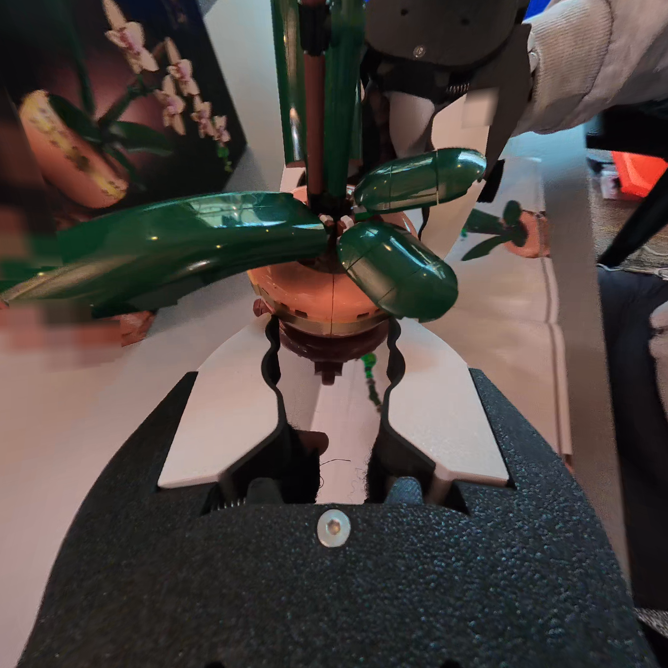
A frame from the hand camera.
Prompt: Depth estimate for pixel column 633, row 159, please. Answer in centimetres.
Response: Roughly 104.5 cm

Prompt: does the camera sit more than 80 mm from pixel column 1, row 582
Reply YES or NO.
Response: YES

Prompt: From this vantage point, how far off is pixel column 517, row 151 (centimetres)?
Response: Roughly 30.2 cm

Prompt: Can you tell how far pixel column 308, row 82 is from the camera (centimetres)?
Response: Roughly 7.4 cm

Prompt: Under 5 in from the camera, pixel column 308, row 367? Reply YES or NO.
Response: NO

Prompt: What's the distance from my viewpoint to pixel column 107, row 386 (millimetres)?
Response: Roughly 233 mm

